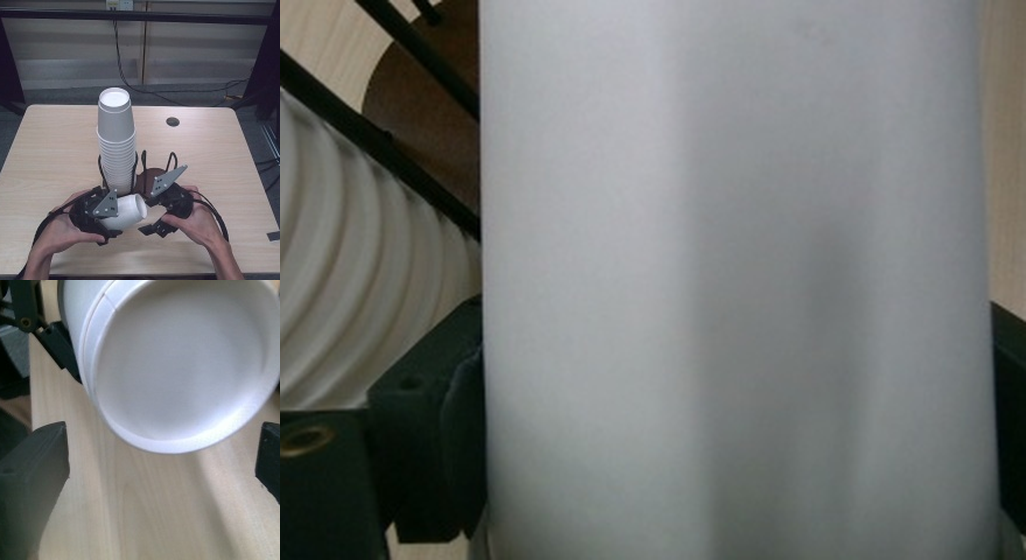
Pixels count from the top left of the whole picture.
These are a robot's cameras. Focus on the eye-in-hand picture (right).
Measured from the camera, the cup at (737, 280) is fifty-three millimetres away.
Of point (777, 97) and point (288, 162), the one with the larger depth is point (288, 162).
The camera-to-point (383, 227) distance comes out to one hundred thirty-four millimetres.
